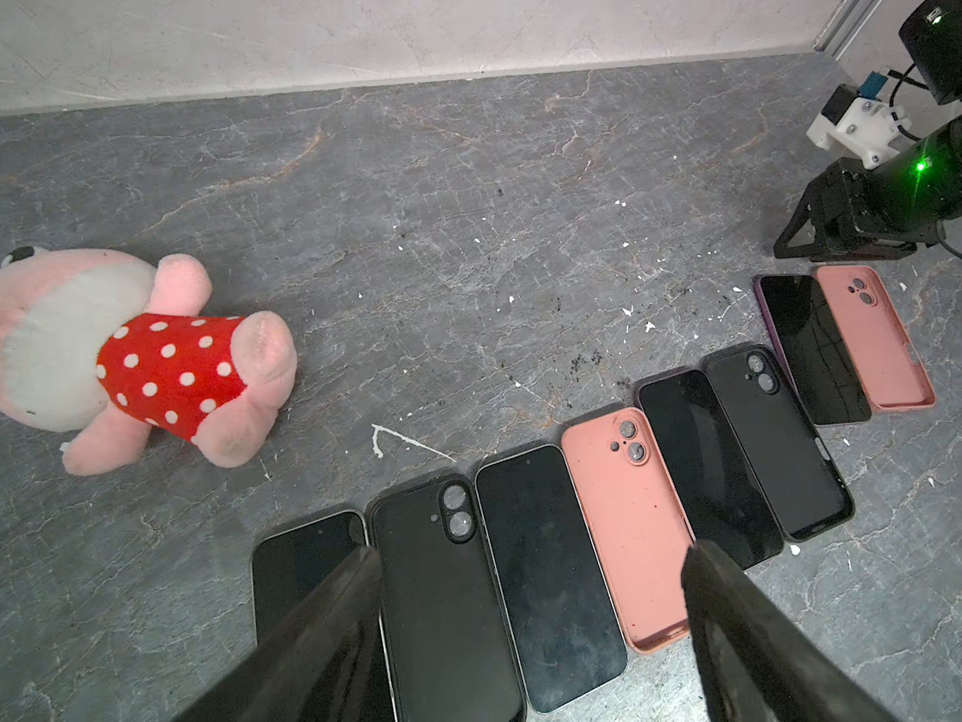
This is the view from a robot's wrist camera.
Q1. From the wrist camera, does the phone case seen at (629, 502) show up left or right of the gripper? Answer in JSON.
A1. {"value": "right"}

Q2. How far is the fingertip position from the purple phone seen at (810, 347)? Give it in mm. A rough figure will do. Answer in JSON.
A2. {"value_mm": 406}

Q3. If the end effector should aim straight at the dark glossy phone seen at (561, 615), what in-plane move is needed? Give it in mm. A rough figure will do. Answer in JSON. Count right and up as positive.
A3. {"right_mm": 18, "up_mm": -189}

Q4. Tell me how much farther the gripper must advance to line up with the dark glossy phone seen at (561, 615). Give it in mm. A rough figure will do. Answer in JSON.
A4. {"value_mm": 105}

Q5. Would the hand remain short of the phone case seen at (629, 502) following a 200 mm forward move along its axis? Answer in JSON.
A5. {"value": false}

